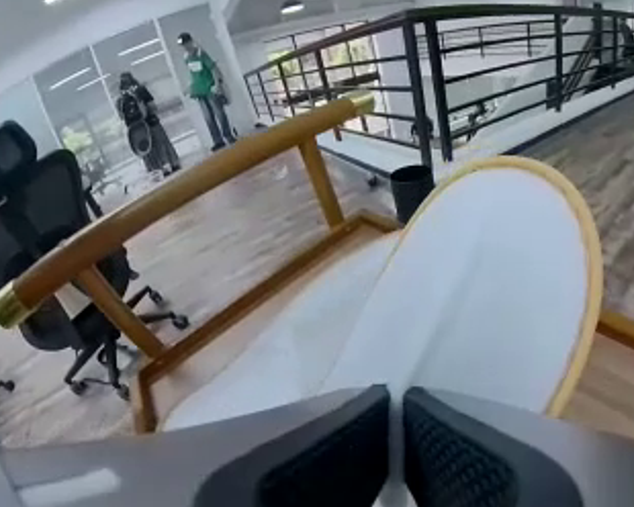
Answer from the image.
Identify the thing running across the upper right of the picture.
It is a black railing with horizontal bars.
I'd like the distance from the camera to point x=549, y=121.
around 6.2 feet
Estimate the camera's range to point x=131, y=260.
around 8.0 feet
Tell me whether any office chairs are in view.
Yes, there is at least one black office chair in view.
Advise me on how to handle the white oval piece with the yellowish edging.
Grip it gently by its edge with clean fingers so that the white surface isn't marked.
Need to know if point x=332, y=150 is further from the camera than the round rail at x=176, y=201. Answer yes or no.
yes
